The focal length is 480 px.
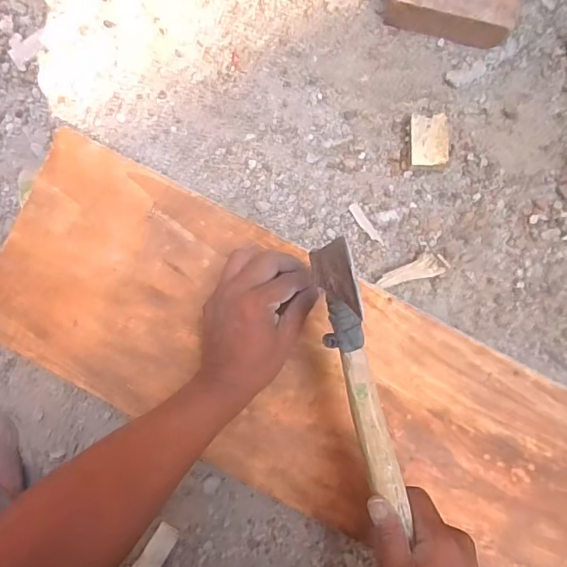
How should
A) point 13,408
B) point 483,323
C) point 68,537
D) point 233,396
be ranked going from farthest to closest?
point 483,323
point 13,408
point 233,396
point 68,537

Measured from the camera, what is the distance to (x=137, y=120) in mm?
522

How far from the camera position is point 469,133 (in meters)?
0.562

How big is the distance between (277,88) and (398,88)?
13.3 cm

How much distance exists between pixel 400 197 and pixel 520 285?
0.156 meters

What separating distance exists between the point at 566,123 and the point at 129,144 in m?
0.476

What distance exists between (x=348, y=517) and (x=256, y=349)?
7.87 inches

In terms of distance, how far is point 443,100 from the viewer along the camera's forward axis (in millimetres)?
563

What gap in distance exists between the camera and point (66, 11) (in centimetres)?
53.2

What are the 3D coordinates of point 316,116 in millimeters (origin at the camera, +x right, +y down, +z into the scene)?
(32, -179, 546)

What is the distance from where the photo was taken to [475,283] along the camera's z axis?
53.9cm

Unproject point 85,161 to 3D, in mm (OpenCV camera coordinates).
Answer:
(-196, -119, 462)

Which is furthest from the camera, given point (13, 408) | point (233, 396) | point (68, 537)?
point (13, 408)

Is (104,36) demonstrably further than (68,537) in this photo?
Yes

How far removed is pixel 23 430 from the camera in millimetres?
460

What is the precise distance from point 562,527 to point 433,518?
7.14 inches

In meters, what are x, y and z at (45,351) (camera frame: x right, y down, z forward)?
(-0.247, 0.070, 0.466)

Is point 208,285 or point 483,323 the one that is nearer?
point 208,285

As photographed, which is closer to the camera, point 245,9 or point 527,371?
point 527,371

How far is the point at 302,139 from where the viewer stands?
53.9 centimetres

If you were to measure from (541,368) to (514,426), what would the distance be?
0.310ft

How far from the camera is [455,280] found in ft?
1.759

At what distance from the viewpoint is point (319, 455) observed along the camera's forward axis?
1.531 feet
